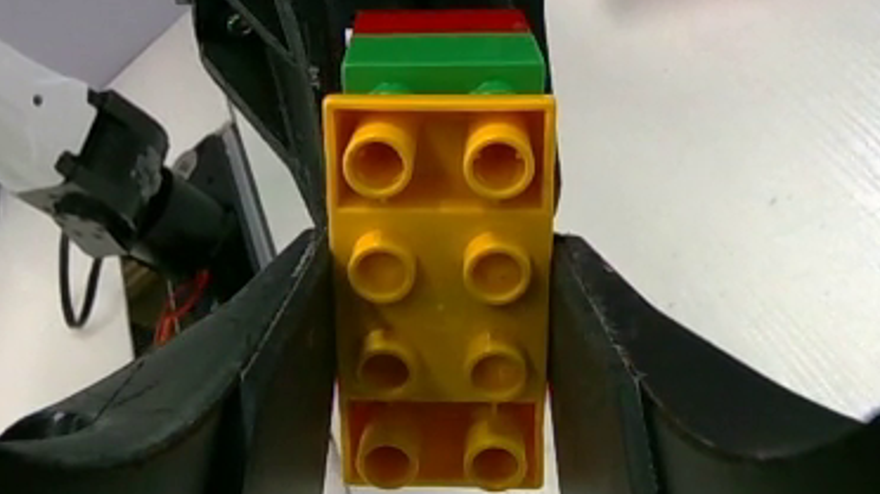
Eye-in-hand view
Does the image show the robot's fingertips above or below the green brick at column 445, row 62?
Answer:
below
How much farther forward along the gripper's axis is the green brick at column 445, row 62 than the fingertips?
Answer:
0.015 metres
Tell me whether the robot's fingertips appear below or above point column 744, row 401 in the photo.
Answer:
above
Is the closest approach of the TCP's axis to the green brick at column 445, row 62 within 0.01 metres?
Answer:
no
